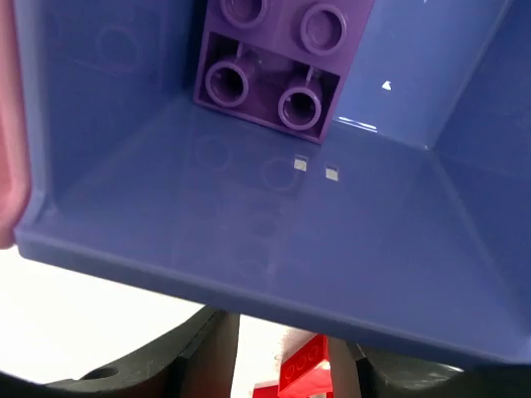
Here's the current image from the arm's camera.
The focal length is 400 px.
**how much further forward from the gripper tips to the purple brick at 274,60
A rough figure will do. Say it as you would aloud.**
twelve millimetres

**Does the direction the gripper faces take it within 40 millimetres of the purple brick at 274,60? Reply YES or NO.**
NO

**How long is a straight line from the fingertips to the purple-blue bin at 274,252? A rough figure will do. Say it as you would aloud.**
eighty-five millimetres

